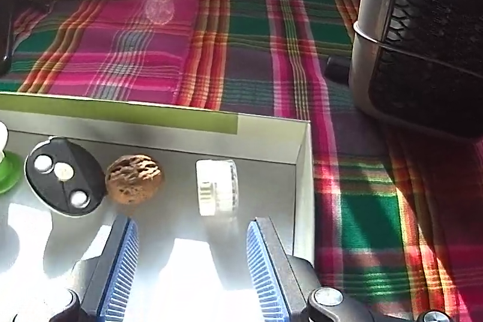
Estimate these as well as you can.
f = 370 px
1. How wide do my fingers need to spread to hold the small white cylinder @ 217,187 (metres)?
0.020 m
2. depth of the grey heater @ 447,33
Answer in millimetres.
164 mm
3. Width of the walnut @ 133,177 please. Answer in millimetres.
30 mm
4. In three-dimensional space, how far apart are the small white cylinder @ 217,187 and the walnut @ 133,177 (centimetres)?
4.2 cm
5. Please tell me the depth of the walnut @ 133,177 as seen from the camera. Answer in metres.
0.181 m
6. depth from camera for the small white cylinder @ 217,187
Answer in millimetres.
174 mm
